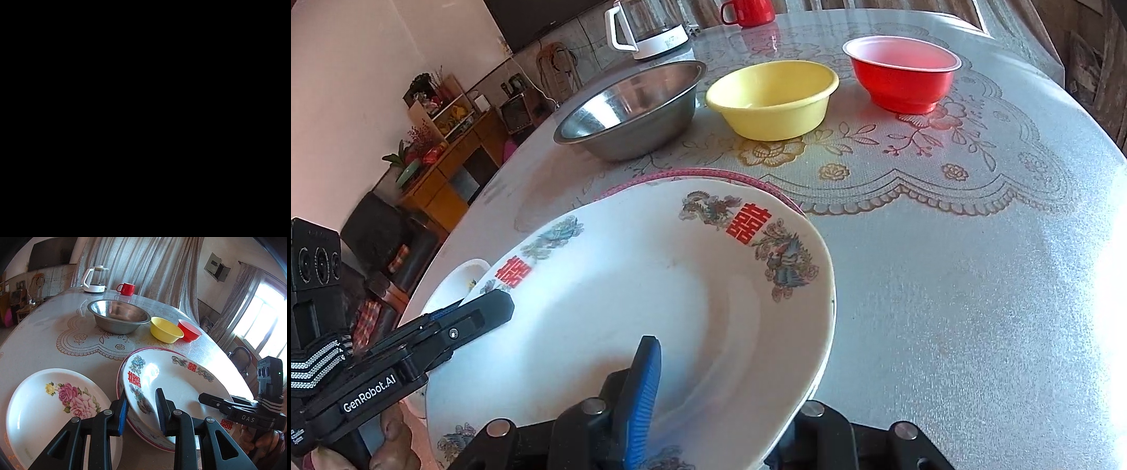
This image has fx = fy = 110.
Work out how far the rose-patterned plate at (53, 407) is from the camera's viewpoint. (Unit: millimetres) Leave out the unit.
98
I'm trying to tell which is farther from the camera, the kettle at (95, 280) or the red mug at (126, 289).
kettle
I'd like the distance from the camera to the steel bowl at (119, 316). (Unit: millimetres) Leave out the unit.
313
depth of point (205, 400)
(Unit: millimetres) Leave out the unit.
155
Seen from the camera, which is farther off, point (137, 314) or point (63, 367)?
point (137, 314)
